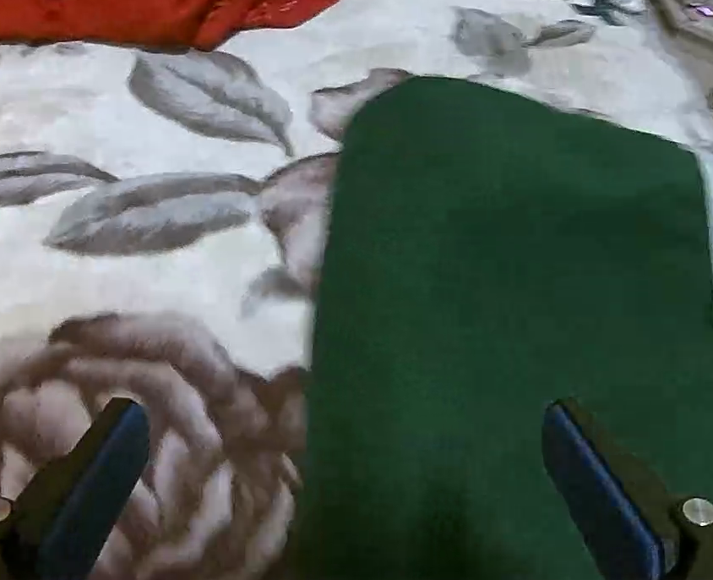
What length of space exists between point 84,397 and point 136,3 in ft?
1.584

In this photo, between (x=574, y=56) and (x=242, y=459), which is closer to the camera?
(x=242, y=459)

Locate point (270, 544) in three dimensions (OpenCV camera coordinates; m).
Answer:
(-0.052, 0.160, 0.297)

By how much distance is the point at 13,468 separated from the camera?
0.937ft

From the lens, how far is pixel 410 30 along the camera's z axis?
614mm

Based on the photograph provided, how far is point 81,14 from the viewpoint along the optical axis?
1.770 feet

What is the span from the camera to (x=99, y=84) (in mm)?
495

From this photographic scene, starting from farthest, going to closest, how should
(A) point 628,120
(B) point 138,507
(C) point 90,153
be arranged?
(A) point 628,120 → (C) point 90,153 → (B) point 138,507

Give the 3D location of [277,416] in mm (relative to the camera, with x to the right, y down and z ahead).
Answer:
(-53, 86, 344)

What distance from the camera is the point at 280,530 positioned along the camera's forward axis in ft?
0.996

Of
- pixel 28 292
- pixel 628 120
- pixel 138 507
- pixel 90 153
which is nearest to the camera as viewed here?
pixel 138 507

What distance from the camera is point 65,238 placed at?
1.277 ft

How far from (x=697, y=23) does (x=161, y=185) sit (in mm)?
1163

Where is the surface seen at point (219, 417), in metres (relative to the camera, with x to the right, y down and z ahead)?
(-0.091, 0.086, 0.336)

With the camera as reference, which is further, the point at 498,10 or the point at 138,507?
the point at 498,10

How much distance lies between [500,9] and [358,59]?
0.282 m

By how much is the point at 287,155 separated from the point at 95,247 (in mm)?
195

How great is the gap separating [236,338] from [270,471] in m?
0.100

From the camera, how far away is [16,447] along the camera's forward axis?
29.4 centimetres

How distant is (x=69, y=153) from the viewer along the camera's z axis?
0.439 metres

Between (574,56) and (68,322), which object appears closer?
(68,322)

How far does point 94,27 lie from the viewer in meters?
0.537

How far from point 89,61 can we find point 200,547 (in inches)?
20.91
